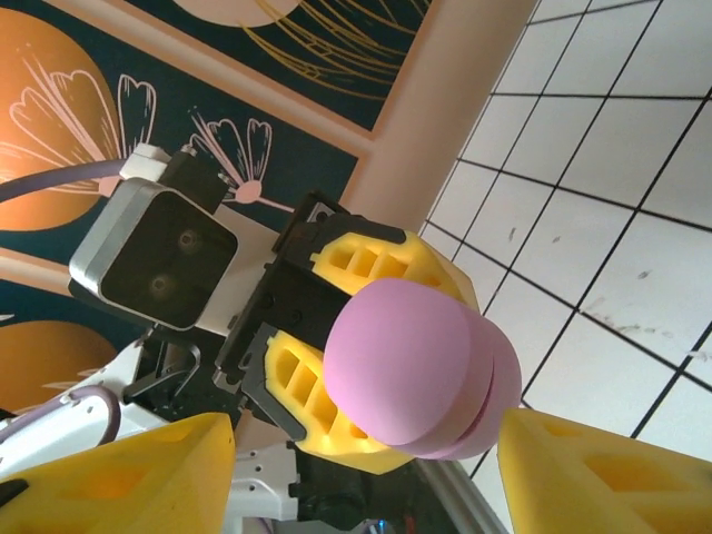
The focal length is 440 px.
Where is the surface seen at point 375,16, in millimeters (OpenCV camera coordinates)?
(28, -363, 620)

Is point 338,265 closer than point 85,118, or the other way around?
point 338,265

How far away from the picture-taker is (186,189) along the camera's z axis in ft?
0.512

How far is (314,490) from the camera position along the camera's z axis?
1.393ft

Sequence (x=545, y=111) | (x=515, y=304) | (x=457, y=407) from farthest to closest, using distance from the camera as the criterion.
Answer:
(x=545, y=111) > (x=515, y=304) > (x=457, y=407)

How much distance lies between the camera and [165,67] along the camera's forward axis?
563 millimetres

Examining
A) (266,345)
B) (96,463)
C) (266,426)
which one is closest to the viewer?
(96,463)

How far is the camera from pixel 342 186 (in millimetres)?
689

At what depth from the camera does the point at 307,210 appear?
7.84 inches

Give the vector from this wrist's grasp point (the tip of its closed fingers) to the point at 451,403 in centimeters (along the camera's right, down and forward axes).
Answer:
(2.0, -0.4, 0.8)

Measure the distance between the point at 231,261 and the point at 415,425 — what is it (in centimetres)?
9.6

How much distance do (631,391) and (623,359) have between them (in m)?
0.025

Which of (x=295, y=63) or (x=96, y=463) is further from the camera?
(x=295, y=63)

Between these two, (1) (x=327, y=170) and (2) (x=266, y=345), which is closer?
(2) (x=266, y=345)

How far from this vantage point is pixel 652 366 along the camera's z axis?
1.073ft

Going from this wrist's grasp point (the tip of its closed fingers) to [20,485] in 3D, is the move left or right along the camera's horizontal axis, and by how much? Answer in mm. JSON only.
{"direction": "left", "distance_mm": 51}

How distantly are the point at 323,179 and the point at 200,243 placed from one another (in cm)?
53.9

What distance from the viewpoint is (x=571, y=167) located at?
45.6 cm

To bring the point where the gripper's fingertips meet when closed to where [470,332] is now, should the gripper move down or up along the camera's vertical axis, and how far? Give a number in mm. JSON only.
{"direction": "up", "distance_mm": 20}

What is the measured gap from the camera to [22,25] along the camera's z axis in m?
0.505

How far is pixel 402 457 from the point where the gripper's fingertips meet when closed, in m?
0.044

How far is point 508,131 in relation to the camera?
563 millimetres

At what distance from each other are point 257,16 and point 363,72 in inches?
6.38

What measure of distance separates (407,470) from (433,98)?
53.0 centimetres

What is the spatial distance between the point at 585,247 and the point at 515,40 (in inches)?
14.35

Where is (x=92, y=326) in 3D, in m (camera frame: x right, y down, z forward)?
(-0.391, 0.082, 0.648)

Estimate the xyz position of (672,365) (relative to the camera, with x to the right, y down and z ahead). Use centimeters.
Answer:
(23.0, 6.8, 31.6)
